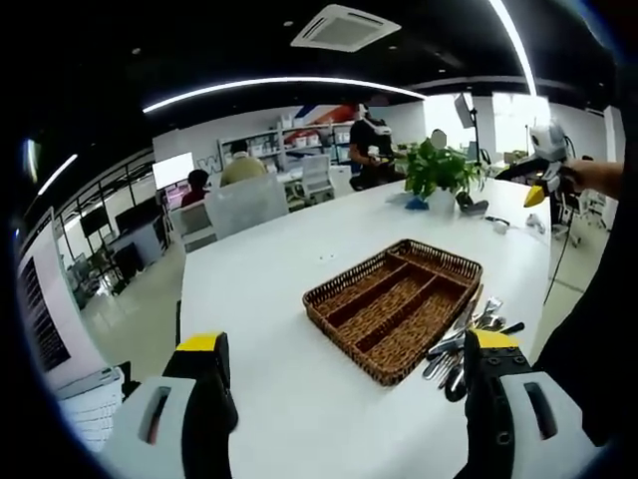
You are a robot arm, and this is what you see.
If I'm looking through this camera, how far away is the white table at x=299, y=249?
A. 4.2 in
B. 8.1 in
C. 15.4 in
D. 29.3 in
D
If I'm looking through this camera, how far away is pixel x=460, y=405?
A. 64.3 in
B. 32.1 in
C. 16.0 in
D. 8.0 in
D
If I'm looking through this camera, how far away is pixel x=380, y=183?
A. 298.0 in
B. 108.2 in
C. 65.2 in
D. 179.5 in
C
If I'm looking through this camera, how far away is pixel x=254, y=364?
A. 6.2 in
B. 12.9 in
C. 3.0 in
B
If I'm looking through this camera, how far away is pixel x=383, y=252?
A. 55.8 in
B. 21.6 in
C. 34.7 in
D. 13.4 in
B
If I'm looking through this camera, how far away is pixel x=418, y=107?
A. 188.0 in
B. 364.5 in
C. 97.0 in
A
